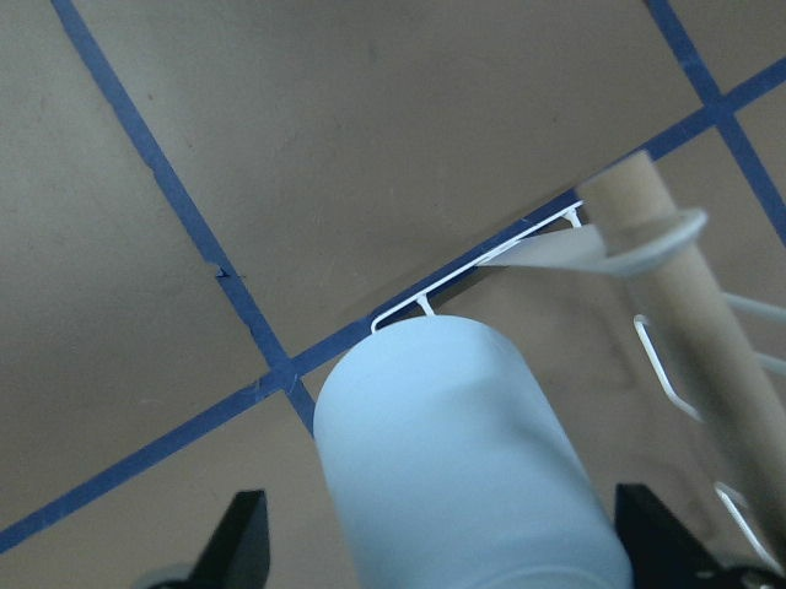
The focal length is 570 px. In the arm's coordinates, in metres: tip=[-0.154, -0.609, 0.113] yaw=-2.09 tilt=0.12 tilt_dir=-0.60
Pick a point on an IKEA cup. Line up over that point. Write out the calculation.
IKEA cup: at (466, 479)
Spot straight below the gripper: (437, 501)
Offset right in the image: about 0.004 m
Offset up in the image: about 0.017 m
Image right, in the arm's axes = (cos(yaw), sin(yaw)) = (cos(-2.09), sin(-2.09)) = (-0.496, -0.868)
Image up, in the arm's axes = (-sin(yaw), cos(yaw)) = (0.868, -0.496)
Move = offset right * image right + offset up * image up = 0.004 * (-0.496, -0.868) + 0.017 * (0.868, -0.496) = (0.013, -0.012) m
Goal = tip + move = (-0.154, -0.609) + (0.013, -0.012) = (-0.141, -0.621) m
Length of the move = sqrt(0.013^2 + (-0.012)^2) = 0.018 m
Lined up before moving (within 0.02 m)? 0.018 < 0.02, so yes
